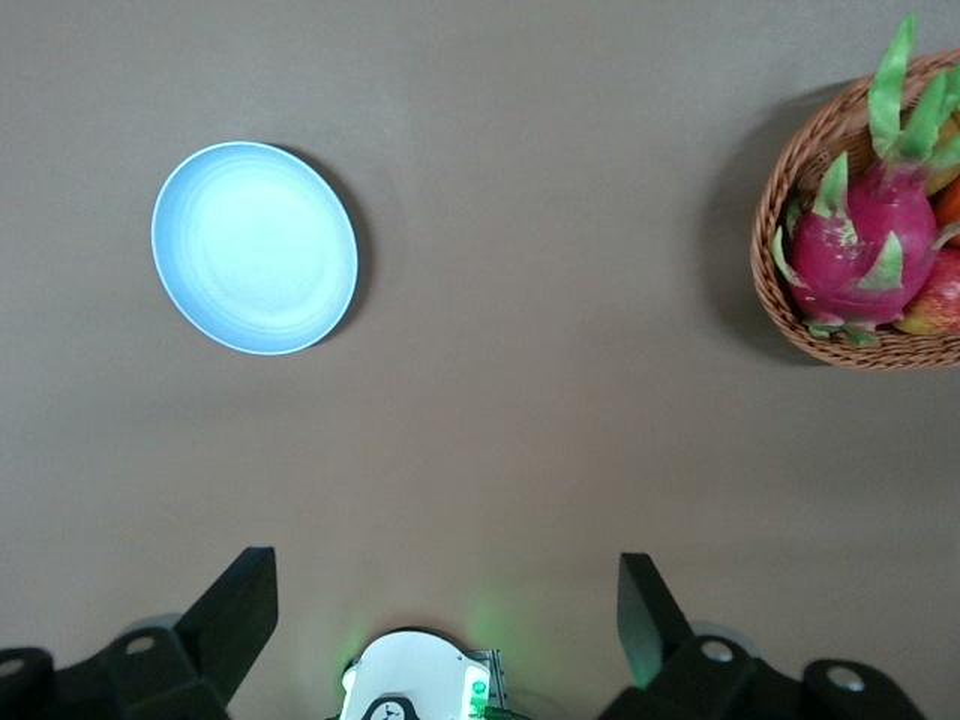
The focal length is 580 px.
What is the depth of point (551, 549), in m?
0.659
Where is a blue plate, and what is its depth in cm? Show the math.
Position in the image: (255, 243)
Endpoints: (175, 169), (333, 327)
Size in the image = sqrt((333 - 175)^2 + (327 - 169)^2) = 223 px
True size: about 20.0 cm
Depth = focal length * true size / size in the image = 580 * 20.0 / 223 = 52.0 cm
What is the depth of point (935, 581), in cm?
63.3
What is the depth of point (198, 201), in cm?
54.3
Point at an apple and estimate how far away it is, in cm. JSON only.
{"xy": [932, 314], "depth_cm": 46.0}
